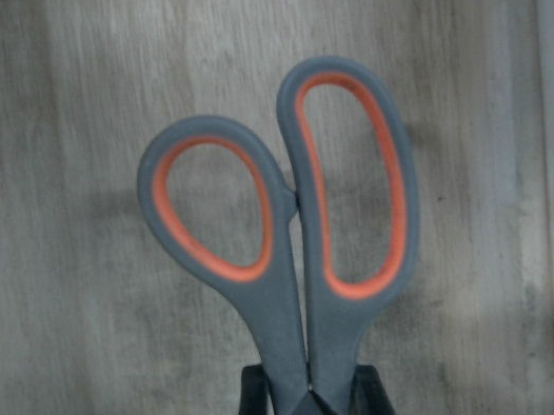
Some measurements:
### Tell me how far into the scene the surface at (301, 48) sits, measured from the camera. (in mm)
183 millimeters.

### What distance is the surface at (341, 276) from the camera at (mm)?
193 millimeters.

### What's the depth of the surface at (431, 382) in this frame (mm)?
199 millimeters.

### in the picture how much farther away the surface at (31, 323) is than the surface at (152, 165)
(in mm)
48 millimeters.

